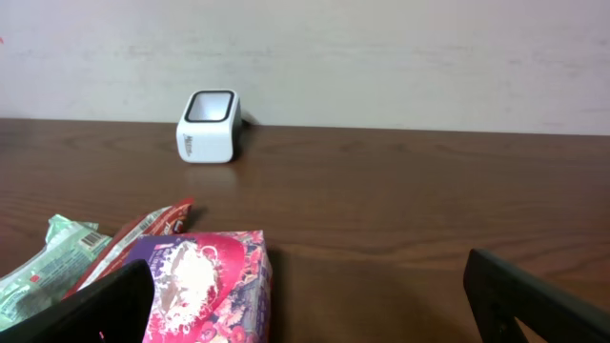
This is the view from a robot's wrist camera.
1. For the next grasp on the package located at <211, 268>, shift left or shift right?
Left.
2. What distance along the pointing axis separates the jaws from the package located at <211, 268>?
11 cm.
